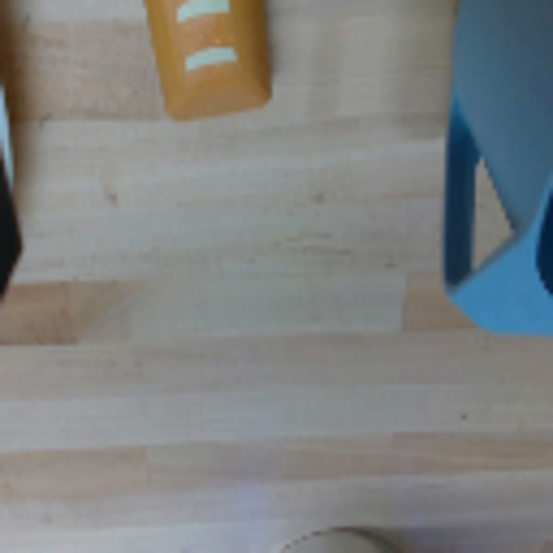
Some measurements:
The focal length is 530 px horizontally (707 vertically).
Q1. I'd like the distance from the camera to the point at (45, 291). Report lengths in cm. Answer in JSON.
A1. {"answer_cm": 30.2}

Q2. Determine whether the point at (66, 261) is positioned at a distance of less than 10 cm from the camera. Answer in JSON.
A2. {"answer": false}

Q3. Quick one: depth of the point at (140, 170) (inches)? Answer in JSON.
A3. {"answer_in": 10.6}

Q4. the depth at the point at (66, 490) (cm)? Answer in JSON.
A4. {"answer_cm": 38.8}

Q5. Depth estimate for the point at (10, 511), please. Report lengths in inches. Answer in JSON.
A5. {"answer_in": 15.4}

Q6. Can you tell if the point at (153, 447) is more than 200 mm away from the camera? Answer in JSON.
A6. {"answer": true}

